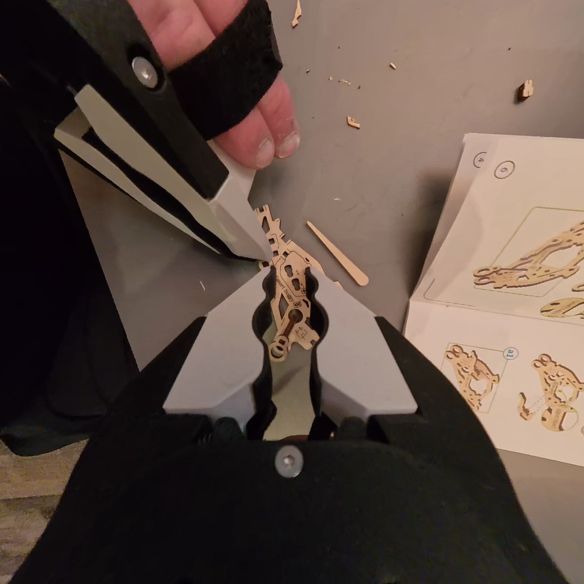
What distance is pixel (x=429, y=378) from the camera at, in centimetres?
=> 7.1 centimetres
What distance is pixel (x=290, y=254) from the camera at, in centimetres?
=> 15.9 centimetres
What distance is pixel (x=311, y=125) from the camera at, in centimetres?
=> 14.4 centimetres
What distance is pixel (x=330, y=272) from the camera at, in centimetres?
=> 15.8 centimetres
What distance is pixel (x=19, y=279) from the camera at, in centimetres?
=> 17.2 centimetres
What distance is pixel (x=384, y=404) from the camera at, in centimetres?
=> 6.4 centimetres
